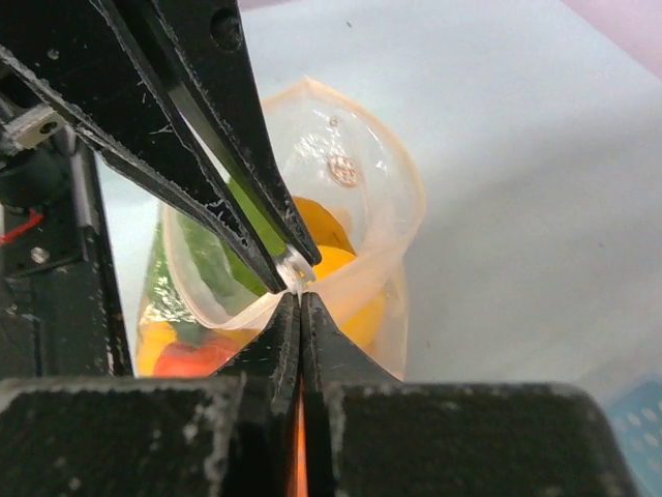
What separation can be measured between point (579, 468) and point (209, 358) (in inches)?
6.86

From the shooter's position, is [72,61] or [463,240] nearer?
[72,61]

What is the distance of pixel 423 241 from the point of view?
0.447 m

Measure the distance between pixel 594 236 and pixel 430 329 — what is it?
20.6 cm

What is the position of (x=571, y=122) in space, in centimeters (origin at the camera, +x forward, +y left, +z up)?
(55.4, -29.0, 15.2)

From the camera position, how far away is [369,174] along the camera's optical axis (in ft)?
0.701

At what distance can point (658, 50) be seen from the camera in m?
0.617

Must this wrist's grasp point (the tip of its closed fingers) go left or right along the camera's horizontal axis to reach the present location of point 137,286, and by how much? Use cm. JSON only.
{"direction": "left", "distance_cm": 17.2}

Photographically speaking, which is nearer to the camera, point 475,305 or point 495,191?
point 475,305

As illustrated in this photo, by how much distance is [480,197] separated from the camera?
0.481 m

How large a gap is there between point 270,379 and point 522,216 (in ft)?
1.470

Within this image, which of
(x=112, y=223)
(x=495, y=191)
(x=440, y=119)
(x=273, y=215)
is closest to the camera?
(x=273, y=215)

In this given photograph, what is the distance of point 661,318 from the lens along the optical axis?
0.416m

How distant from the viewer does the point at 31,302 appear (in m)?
0.382

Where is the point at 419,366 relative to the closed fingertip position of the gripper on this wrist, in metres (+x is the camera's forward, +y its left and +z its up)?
(0.230, -0.084, -0.081)

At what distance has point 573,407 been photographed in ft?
0.114

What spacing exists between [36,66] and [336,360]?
0.081 metres

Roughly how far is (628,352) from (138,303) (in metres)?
0.434

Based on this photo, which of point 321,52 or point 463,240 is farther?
point 321,52

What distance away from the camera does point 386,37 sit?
63.4 cm

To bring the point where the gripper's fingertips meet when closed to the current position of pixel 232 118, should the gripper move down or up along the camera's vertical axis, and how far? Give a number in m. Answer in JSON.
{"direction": "up", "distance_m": 0.050}

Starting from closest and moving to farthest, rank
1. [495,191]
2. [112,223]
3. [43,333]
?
[43,333], [112,223], [495,191]

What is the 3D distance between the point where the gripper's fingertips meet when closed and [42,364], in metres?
0.319

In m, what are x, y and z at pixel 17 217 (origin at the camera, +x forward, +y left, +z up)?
(0.427, 0.317, 0.031)

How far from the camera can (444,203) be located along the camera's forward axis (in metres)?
0.474

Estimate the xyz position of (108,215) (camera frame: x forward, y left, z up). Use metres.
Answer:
(0.446, 0.231, 0.034)

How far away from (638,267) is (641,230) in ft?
0.159
